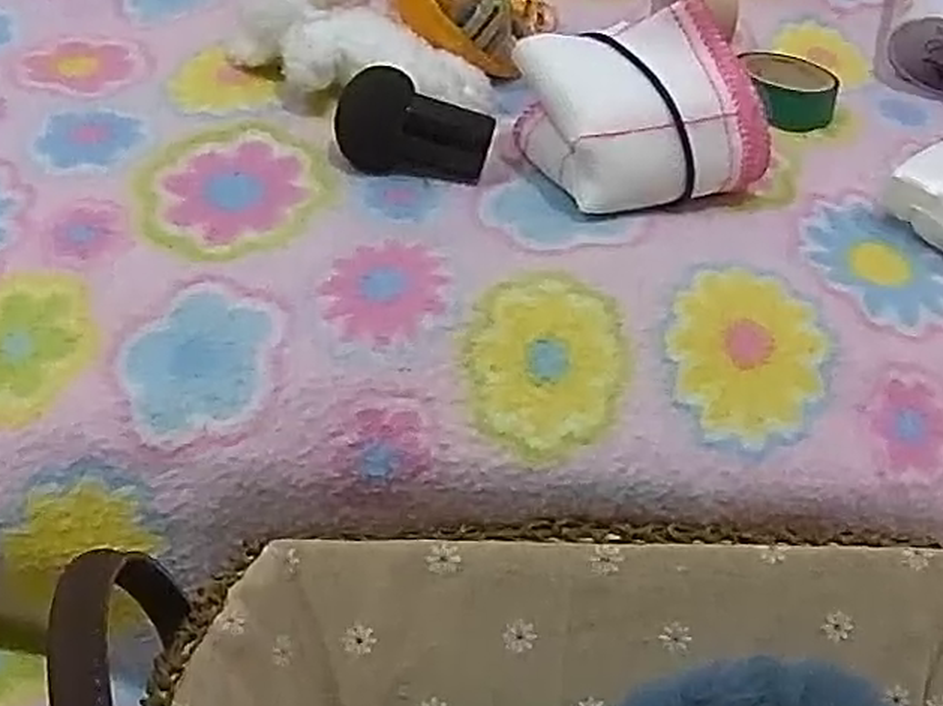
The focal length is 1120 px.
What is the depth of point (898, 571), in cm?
31.3
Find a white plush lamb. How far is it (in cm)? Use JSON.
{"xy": [324, 30], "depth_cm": 40.8}
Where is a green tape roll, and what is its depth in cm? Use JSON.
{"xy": [789, 87], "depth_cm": 43.1}
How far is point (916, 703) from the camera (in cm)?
31.5
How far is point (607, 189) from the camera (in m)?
0.365
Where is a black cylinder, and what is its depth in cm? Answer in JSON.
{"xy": [414, 117], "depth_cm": 38.1}
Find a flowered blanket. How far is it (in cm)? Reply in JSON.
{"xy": [264, 345], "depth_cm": 32.1}
